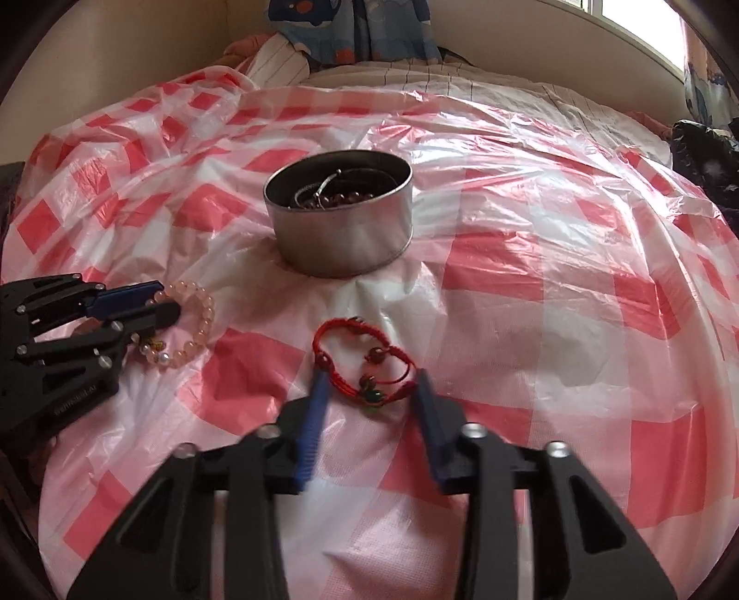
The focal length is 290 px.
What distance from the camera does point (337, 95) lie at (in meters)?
0.396

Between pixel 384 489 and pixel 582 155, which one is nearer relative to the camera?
pixel 384 489

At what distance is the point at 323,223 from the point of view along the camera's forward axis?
146 mm

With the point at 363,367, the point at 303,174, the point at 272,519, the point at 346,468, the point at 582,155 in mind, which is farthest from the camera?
the point at 582,155

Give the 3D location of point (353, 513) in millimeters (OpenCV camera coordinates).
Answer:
(-7, 79, 90)

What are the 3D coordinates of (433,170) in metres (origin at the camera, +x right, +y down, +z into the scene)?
(0.059, -0.132, 0.241)

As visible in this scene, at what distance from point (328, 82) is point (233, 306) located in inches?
28.59

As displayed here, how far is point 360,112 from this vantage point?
1.296 feet

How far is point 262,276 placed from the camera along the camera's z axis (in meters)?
0.173

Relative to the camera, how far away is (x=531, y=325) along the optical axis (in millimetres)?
129

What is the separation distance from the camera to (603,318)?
12.4cm

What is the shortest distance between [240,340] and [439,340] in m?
0.102

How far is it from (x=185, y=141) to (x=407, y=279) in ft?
1.692

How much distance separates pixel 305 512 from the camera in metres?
0.090

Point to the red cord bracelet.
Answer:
(365, 355)

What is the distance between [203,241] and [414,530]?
0.688ft

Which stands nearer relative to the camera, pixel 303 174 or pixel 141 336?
pixel 141 336

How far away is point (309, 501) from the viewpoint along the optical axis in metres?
0.094
